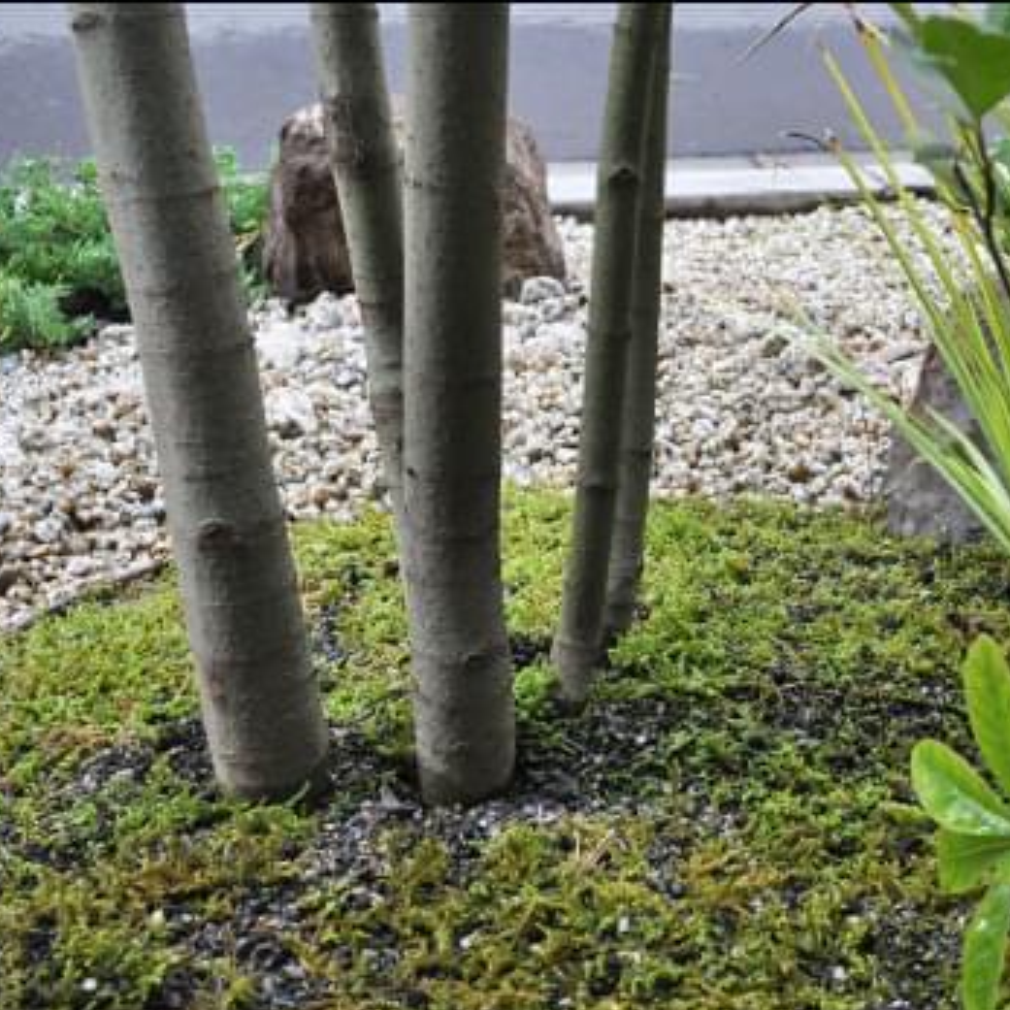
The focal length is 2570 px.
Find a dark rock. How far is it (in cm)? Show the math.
Position in the image: (324, 228)
Opposite edges: (269, 213), (548, 216)
Apparent size = √((548 - 269)² + (216 - 213)²) = 279 px
Actual size ≈ 38.3 cm
Distance from the camera = focal length · actual size / apparent size = 2570 · 38.3 / 279 = 352.8 cm
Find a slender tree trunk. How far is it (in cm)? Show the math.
Position in the image: (638, 368)
Opposite edges: (615, 635), (667, 24)
Apparent size = √((667 - 615)² + (635 - 24)²) = 613 px
Actual size ≈ 53.0 cm
Distance from the camera = focal length · actual size / apparent size = 2570 · 53.0 / 613 = 222.2 cm
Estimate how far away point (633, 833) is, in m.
2.015
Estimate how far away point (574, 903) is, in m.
1.934
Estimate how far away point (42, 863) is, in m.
1.961
